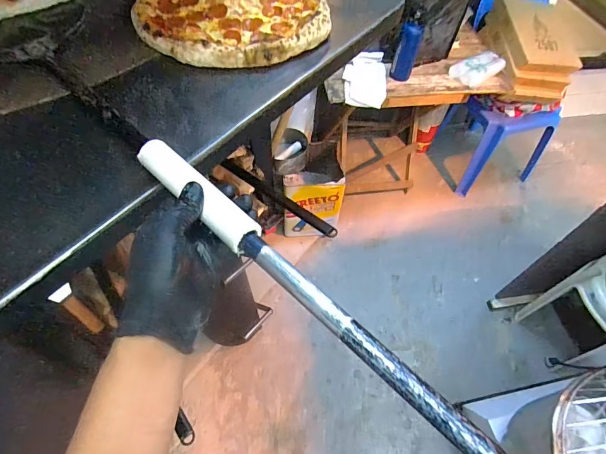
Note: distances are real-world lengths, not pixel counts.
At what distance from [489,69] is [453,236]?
0.726 metres

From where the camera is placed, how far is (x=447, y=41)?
1331 millimetres

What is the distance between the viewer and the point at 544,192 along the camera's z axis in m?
1.938

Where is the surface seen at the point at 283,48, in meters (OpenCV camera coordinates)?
(-0.027, -0.247, 0.518)

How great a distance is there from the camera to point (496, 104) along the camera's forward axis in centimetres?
160.9

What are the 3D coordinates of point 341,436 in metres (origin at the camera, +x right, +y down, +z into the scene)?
(0.133, 0.716, 1.281)

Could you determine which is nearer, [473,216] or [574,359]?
[574,359]

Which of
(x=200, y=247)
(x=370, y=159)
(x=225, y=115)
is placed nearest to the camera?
(x=200, y=247)

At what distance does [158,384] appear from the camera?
0.284m

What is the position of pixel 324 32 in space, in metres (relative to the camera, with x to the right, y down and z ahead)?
(0.032, -0.288, 0.554)

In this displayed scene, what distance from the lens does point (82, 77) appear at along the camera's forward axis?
493 mm

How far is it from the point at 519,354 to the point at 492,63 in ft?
3.611

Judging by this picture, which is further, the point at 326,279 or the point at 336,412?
the point at 326,279

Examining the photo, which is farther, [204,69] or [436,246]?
[436,246]

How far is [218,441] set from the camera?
1276 millimetres

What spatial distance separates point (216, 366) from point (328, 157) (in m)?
0.914

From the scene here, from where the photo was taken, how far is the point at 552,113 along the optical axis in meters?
1.635

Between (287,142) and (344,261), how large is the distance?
1.922 ft

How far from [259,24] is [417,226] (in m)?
1.348

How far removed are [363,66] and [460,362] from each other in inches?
46.16

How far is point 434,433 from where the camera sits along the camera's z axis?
1.293 metres

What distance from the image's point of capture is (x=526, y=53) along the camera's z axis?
1395 millimetres

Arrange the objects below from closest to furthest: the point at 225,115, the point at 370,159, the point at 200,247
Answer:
1. the point at 200,247
2. the point at 225,115
3. the point at 370,159
